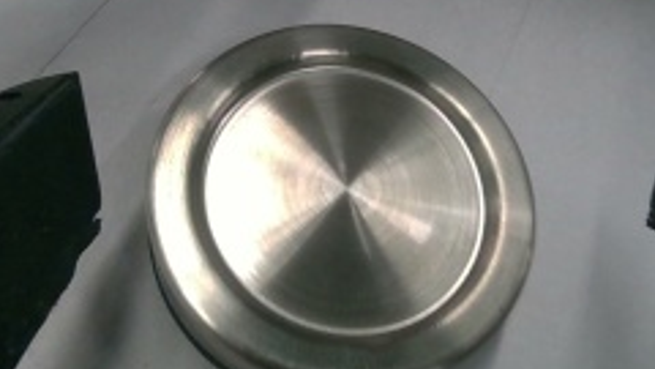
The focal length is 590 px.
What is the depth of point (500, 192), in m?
0.114
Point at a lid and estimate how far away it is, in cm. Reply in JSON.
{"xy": [345, 225], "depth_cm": 10.7}
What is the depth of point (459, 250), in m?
0.108
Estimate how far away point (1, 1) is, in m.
0.136
